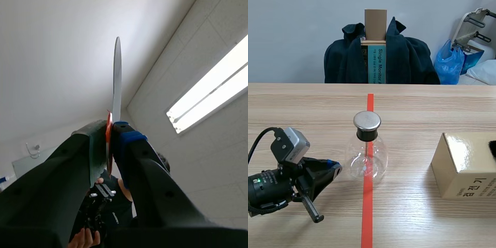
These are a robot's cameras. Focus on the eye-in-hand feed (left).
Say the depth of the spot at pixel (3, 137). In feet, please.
roughly 6.9 ft

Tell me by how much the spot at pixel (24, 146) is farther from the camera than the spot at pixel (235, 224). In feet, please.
roughly 1.9 ft

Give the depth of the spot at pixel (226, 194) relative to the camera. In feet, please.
roughly 5.8 ft

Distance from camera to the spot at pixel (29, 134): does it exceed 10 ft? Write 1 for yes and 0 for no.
0

